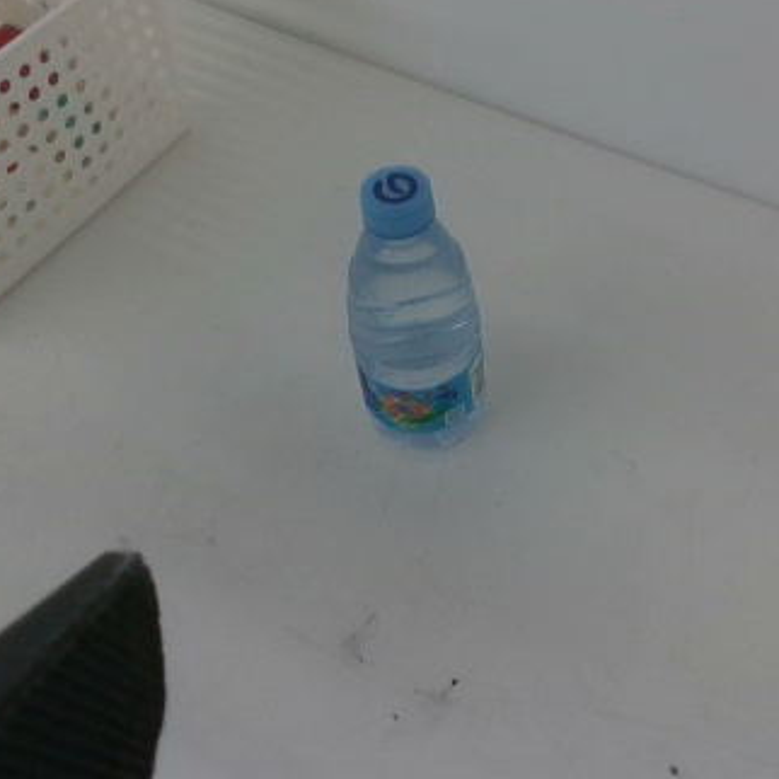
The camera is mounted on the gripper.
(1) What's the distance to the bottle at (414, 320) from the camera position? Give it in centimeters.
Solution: Maybe 50.6 centimeters.
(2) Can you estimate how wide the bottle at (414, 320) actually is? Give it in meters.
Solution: 0.059 meters, roughly.
